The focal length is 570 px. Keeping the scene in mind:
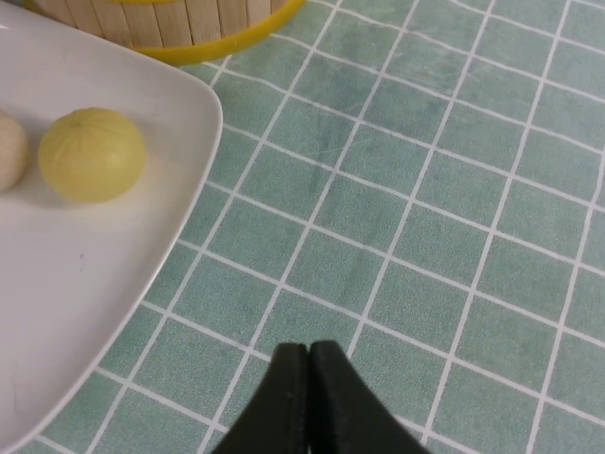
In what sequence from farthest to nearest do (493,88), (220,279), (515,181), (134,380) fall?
1. (493,88)
2. (515,181)
3. (220,279)
4. (134,380)

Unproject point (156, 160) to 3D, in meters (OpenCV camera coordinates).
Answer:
(-0.086, -0.039, 0.335)

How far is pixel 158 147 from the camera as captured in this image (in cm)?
33.8

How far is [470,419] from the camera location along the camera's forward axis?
0.937 feet

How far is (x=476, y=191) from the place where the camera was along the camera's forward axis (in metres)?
0.344

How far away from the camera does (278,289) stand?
313 millimetres

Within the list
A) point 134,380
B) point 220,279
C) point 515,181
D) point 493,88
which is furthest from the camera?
point 493,88

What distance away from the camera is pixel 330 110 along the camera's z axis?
1.204 feet

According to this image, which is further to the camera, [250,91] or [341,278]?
[250,91]

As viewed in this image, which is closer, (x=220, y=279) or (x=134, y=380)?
(x=134, y=380)

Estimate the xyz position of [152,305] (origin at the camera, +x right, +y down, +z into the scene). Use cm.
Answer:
(-8.1, 4.3, 30.7)

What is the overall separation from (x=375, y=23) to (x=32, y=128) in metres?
0.234

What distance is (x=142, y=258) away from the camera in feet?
1.004

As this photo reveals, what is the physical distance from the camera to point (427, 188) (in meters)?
0.344

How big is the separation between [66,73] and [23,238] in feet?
0.370

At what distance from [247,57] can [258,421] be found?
334mm

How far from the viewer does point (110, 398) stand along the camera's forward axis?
0.932ft

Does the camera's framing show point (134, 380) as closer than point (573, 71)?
Yes

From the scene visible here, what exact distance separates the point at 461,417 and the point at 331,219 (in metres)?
0.125

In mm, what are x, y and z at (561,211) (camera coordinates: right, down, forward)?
(150, -9, 339)

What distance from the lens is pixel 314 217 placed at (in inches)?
13.11

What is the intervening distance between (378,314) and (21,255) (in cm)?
19.6

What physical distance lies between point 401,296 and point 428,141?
0.341ft
